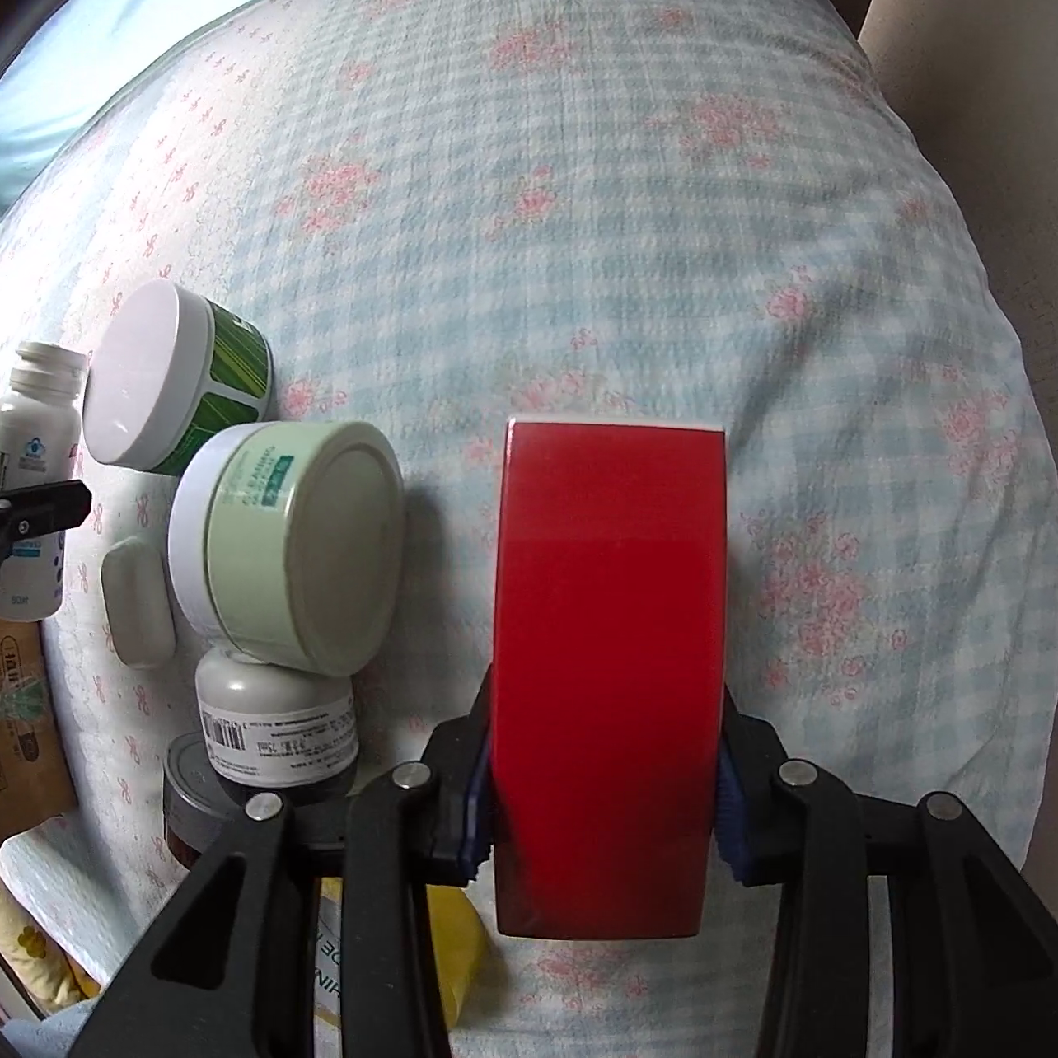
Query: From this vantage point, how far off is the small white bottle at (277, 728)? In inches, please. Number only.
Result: 4.7
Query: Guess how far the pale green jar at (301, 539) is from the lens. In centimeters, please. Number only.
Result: 10.0
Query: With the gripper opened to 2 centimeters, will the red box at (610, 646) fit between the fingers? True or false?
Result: False
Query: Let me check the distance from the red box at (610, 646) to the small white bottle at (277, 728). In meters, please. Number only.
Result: 0.106
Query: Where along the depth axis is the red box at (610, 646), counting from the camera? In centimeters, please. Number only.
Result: 8.6
